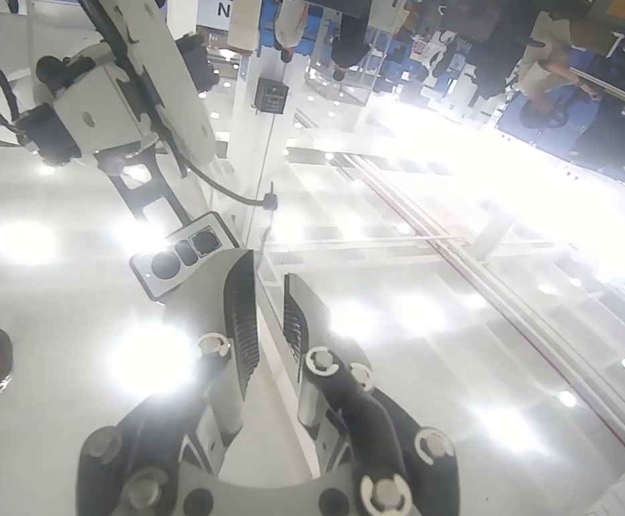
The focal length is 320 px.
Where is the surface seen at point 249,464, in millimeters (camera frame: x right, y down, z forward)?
(-736, 2466, 3563)

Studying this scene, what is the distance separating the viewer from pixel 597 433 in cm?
438.2

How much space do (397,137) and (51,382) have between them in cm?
788.3

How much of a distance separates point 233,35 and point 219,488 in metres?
1.045

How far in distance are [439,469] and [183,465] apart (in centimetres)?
5.5

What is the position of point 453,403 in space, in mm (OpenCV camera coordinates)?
(1918, 1973, 4416)

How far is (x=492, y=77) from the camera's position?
3.564 m

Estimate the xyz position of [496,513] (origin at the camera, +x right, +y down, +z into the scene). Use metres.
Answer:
(2.179, 2.982, 3.630)

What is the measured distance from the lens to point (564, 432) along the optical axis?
14.247 ft

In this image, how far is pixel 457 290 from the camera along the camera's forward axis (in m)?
5.869

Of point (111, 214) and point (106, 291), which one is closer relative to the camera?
point (106, 291)

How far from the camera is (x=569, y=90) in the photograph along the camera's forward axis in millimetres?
3044

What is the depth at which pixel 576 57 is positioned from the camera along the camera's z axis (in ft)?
8.702

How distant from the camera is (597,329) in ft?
18.431

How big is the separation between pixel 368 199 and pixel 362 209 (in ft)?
1.273

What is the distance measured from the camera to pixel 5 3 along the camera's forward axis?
139.2cm

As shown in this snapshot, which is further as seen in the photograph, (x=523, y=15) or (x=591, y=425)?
(x=591, y=425)

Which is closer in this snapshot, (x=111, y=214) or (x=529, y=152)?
(x=111, y=214)

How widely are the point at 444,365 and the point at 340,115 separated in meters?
5.669

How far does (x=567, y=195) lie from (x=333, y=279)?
4.052 meters

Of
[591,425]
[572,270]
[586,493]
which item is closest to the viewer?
[586,493]

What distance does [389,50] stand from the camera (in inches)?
227.79

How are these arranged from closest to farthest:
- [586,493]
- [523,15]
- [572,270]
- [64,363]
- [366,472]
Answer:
[366,472], [523,15], [64,363], [586,493], [572,270]
